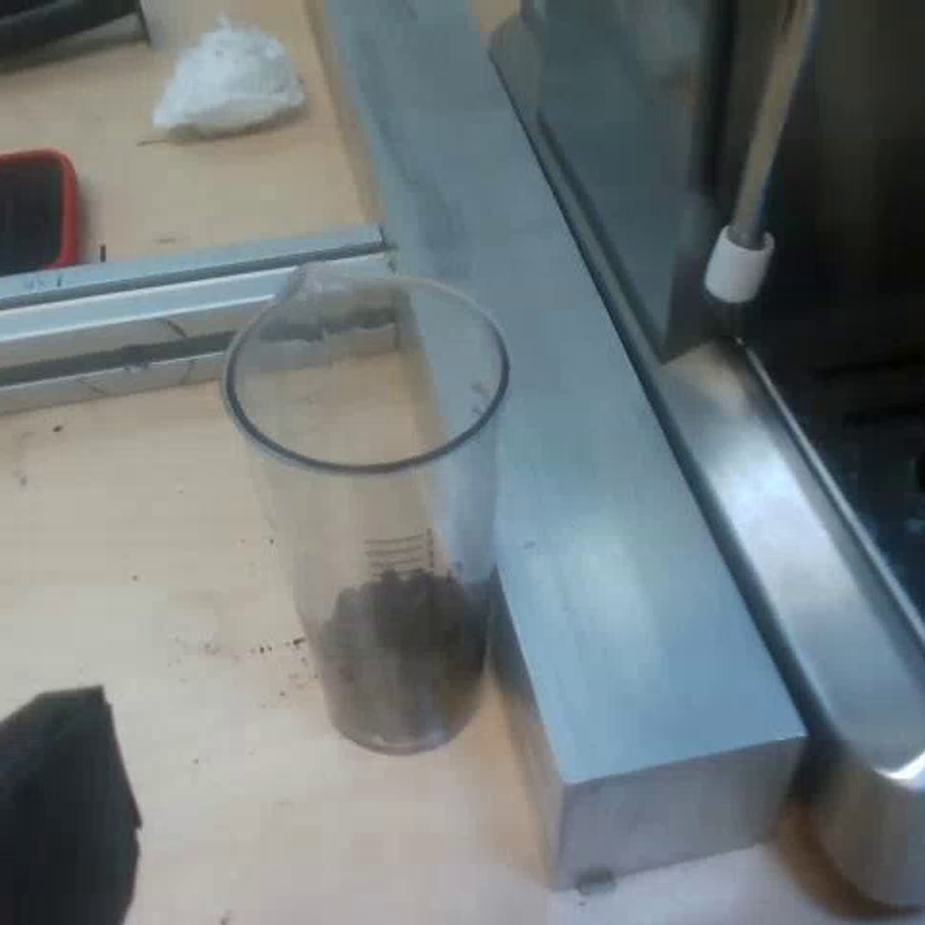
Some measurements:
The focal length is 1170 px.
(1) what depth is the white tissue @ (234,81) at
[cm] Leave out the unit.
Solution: 43.3
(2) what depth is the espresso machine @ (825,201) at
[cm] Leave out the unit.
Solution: 27.6
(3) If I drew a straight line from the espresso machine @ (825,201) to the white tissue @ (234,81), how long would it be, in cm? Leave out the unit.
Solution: 24.8
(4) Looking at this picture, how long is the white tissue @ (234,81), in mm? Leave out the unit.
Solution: 52
